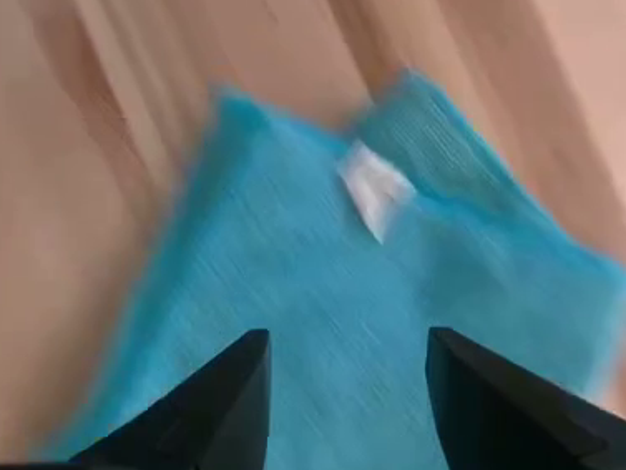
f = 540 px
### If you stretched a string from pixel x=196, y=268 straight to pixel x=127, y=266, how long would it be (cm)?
2.2 centimeters.

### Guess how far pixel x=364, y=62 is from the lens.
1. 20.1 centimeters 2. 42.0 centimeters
1

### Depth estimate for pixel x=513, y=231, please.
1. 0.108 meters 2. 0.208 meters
2

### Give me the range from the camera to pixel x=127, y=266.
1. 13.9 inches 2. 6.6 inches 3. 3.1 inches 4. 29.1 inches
2

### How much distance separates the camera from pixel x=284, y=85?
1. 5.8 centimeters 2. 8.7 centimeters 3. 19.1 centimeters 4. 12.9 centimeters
3

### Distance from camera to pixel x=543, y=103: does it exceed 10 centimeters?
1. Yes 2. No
1

